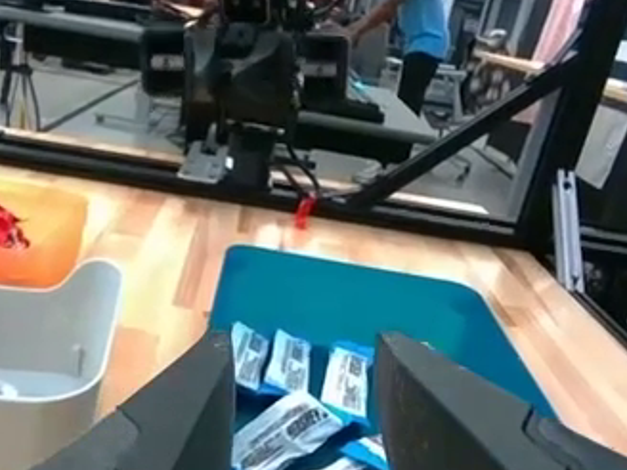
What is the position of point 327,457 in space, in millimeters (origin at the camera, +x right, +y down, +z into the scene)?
(7, 124, 345)

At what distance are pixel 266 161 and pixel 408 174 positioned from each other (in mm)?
171

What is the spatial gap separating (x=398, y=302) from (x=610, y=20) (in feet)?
1.499

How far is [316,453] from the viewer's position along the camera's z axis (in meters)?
0.345

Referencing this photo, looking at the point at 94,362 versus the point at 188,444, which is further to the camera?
the point at 94,362

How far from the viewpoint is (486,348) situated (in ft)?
1.369

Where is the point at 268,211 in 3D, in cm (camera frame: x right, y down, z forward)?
(-5.6, -2.9, 75.1)

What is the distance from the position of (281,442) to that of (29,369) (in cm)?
16.1

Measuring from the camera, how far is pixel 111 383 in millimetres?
374

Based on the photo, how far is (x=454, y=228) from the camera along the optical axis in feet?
2.597

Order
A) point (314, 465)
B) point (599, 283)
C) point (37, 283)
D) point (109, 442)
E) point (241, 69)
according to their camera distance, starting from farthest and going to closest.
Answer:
point (599, 283) > point (241, 69) > point (37, 283) > point (314, 465) > point (109, 442)

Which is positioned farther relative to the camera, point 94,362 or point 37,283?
point 37,283

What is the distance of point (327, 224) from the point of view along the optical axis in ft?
2.449

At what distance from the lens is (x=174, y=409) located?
73mm

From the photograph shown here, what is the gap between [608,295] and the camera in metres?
0.824

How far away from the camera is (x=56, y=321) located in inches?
13.89

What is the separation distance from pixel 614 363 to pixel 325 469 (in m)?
0.341

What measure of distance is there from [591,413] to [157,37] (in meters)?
0.465

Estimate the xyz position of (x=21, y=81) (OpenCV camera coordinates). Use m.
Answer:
(-0.568, -0.300, 1.157)

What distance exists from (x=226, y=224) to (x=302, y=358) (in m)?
0.286

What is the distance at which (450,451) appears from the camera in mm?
76

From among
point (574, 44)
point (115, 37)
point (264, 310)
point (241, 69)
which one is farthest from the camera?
point (115, 37)
